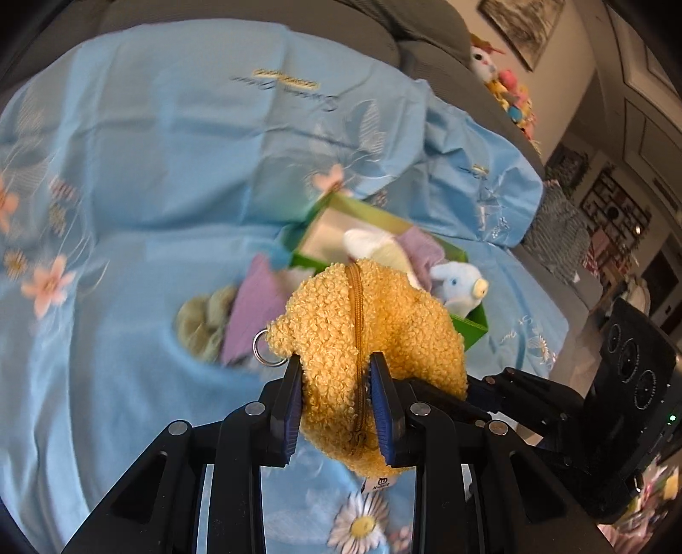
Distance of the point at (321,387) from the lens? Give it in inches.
About 4.1 in from the camera.
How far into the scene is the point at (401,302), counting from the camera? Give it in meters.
Somewhere near 0.136 m.
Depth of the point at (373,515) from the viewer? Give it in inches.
Approximately 6.9 in.
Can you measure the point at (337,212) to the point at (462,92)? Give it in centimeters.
They're about 62.3 cm apart.
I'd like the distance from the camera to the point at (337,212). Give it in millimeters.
Depth: 448 mm.
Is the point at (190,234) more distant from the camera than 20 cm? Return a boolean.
true
